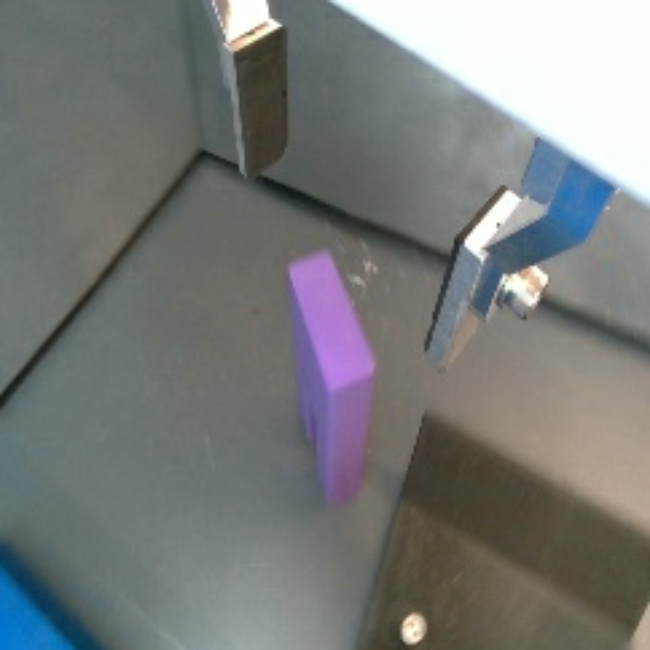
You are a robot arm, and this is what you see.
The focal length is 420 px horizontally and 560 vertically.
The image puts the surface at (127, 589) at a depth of 222 millimetres.
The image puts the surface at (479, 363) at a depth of 286 millimetres.
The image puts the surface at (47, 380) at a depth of 280 millimetres.
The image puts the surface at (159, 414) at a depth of 269 millimetres.
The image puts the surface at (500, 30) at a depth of 67 millimetres.
